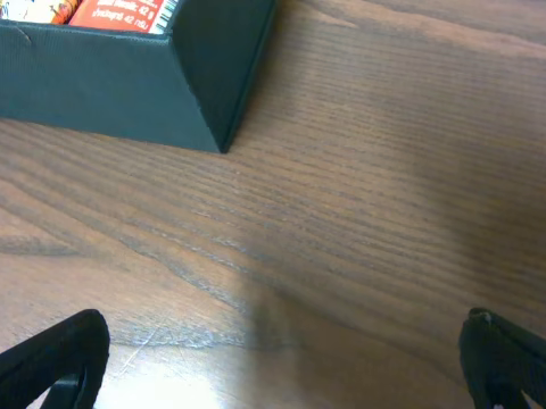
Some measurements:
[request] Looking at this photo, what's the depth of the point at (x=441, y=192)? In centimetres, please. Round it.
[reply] Estimated at 17 cm.
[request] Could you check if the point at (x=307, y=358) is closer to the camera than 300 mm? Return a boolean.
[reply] true
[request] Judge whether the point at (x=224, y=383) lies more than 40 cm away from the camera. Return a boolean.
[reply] false
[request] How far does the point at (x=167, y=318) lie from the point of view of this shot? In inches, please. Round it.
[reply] Roughly 7 in.
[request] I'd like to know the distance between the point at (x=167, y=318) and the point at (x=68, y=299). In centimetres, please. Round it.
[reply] Roughly 5 cm.
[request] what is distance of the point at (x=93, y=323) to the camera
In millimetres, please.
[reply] Around 90 mm.
